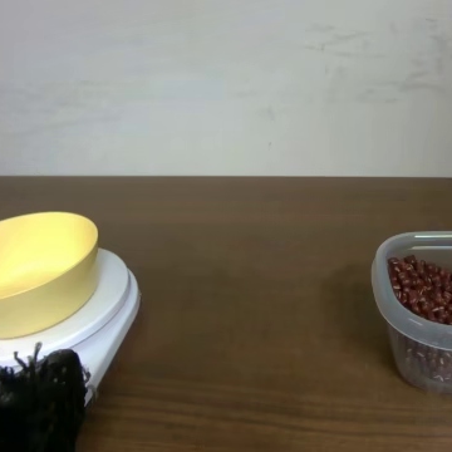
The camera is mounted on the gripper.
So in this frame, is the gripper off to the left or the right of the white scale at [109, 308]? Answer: right
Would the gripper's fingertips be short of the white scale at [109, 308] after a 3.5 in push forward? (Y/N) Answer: Y
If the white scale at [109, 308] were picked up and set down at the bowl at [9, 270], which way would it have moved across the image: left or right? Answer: left
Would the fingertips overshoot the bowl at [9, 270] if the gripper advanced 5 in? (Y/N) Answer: N
